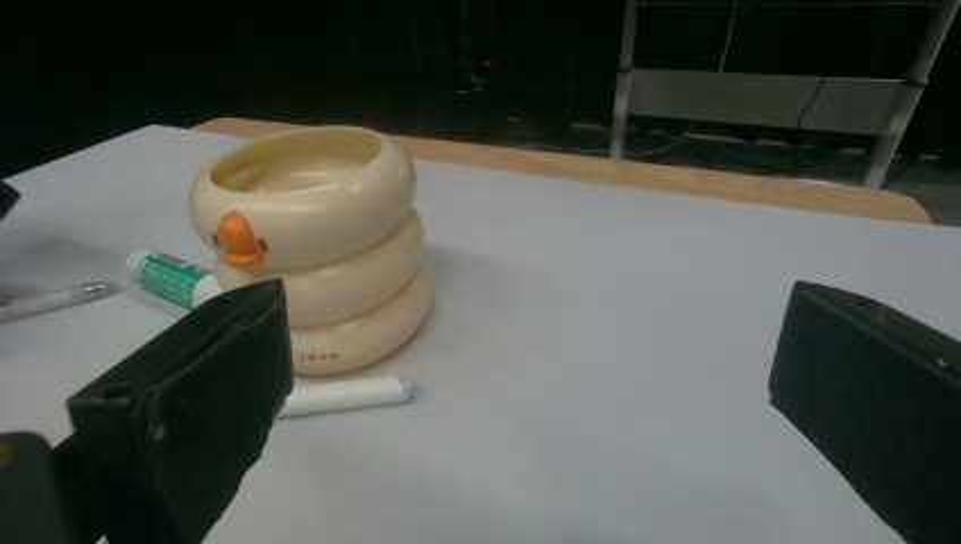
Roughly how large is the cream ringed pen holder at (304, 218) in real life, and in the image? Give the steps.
Actual size ≈ 12.7 cm
Opposite edges: (287, 131), (347, 371)
Size in pixels = √((347 - 287)² + (371 - 131)²) = 247 px
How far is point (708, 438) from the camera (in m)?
0.20
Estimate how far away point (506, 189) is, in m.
0.40
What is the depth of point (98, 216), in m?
0.41
